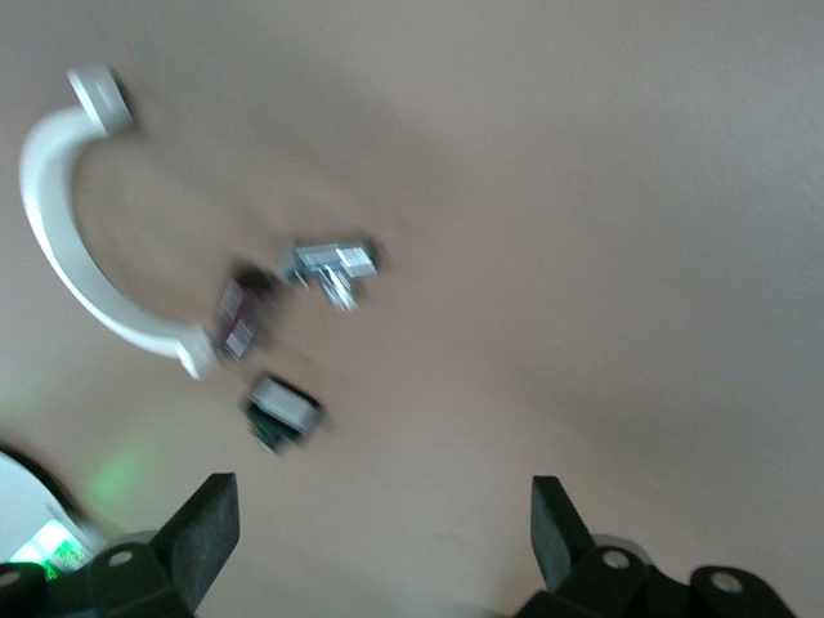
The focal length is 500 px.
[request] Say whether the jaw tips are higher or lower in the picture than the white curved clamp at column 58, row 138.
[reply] lower
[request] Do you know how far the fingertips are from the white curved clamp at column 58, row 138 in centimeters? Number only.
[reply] 29.5
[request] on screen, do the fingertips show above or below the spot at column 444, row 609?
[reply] above
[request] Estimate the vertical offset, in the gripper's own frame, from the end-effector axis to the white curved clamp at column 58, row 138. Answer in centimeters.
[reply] 15.5 up
